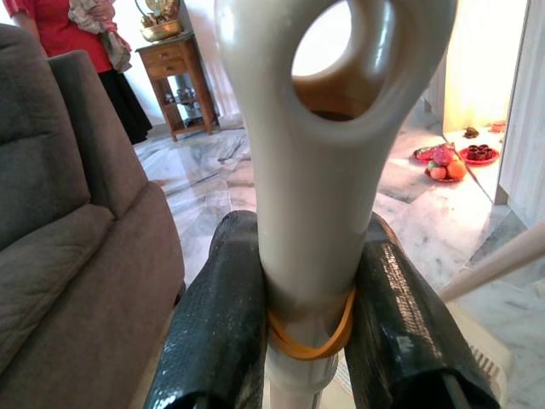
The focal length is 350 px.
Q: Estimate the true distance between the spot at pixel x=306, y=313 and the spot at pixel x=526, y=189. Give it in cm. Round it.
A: It's about 125 centimetres.
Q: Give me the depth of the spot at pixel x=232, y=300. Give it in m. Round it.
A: The camera is 0.06 metres from the spot at pixel x=232, y=300.
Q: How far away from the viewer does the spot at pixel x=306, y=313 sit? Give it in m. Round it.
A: About 0.07 metres.
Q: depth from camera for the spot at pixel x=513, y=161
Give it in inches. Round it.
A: Its depth is about 44 inches.
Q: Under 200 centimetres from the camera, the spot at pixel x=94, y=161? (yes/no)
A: Yes.
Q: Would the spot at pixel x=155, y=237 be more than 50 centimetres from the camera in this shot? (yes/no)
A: Yes.
